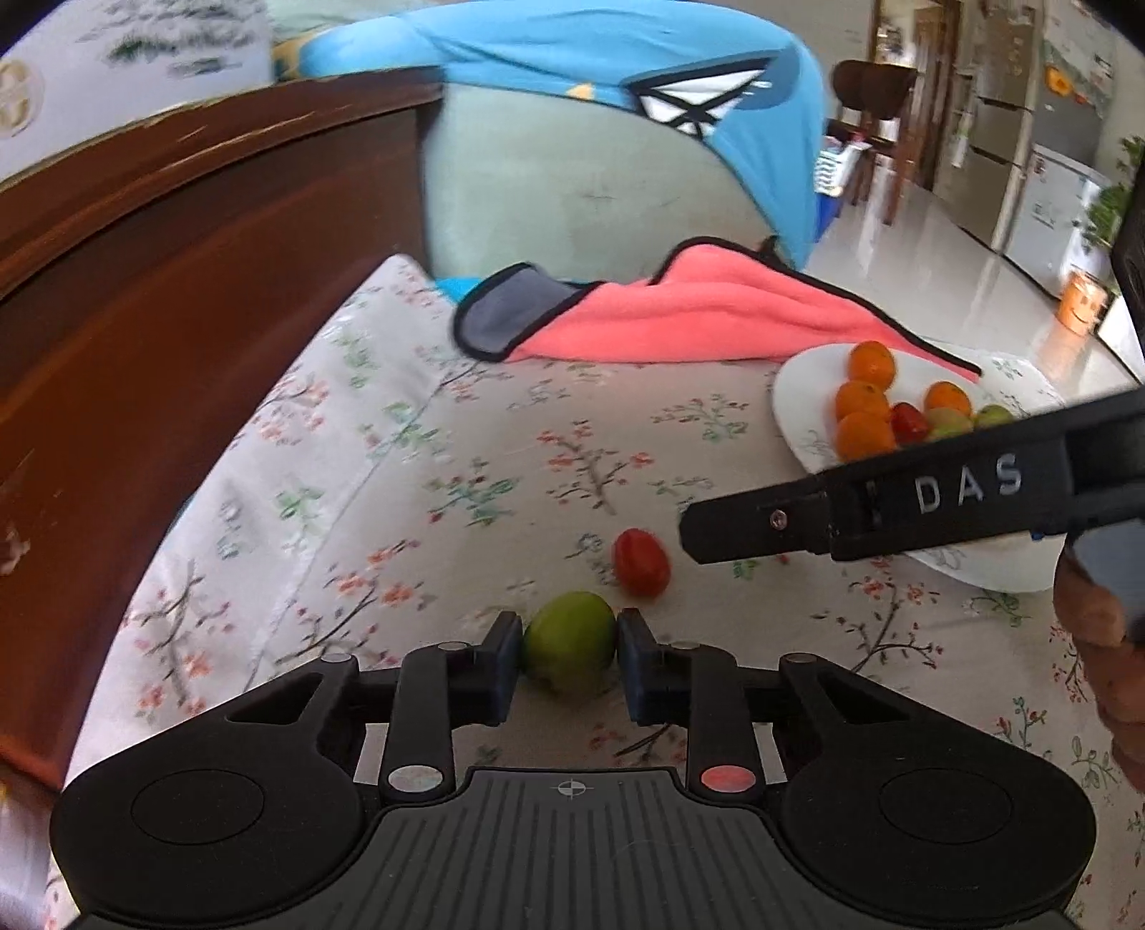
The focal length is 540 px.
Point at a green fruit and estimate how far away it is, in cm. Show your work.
Pixel: (570, 637)
Edges: (549, 687), (593, 594)
Size in the image = √((593 - 549)² + (687 - 594)²) = 103 px
Actual size ≈ 2.9 cm
Depth = focal length × actual size / size in the image = 540 × 2.9 / 103 = 15.2 cm
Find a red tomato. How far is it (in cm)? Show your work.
Pixel: (642, 566)
Edges: (641, 530), (641, 596)
Size in the image = 596 - 530 = 66 px
Actual size ≈ 2.4 cm
Depth = focal length × actual size / size in the image = 540 × 2.4 / 66 = 19.6 cm
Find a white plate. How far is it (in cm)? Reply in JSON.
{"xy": [1007, 563], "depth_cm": 18.8}
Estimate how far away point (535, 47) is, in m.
0.288
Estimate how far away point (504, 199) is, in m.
0.382
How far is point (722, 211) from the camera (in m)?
0.359
